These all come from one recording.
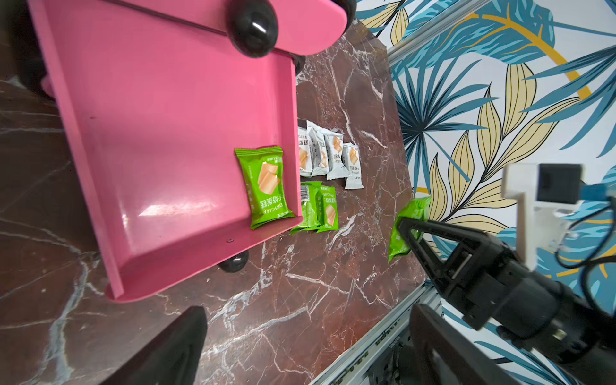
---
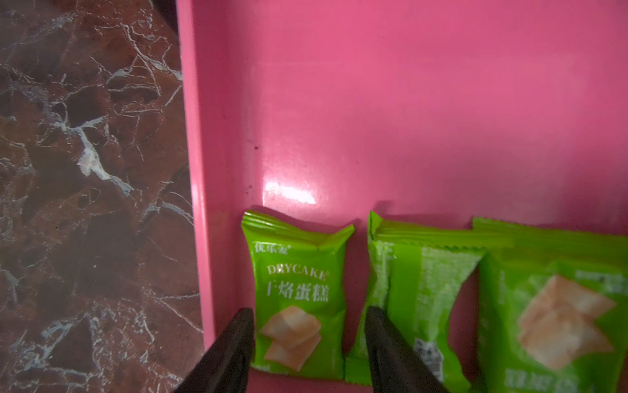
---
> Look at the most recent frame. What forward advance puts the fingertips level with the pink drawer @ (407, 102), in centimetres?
About 3.6 cm.
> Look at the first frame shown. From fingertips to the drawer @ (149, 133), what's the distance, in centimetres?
About 16.4 cm.
